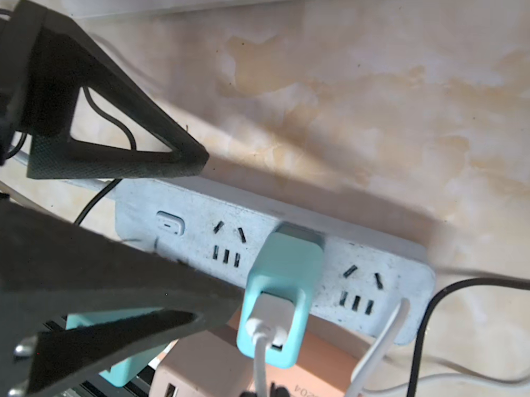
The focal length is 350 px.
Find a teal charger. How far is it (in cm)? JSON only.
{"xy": [287, 270], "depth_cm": 14.5}
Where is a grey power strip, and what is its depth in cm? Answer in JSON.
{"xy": [199, 221], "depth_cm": 19.5}
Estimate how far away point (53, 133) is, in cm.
15.3
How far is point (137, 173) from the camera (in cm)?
17.4
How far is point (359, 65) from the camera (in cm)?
17.7
